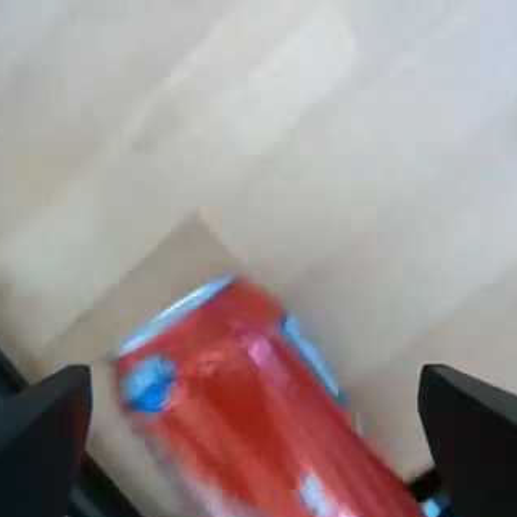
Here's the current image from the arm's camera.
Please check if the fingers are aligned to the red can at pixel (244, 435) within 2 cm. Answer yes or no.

no

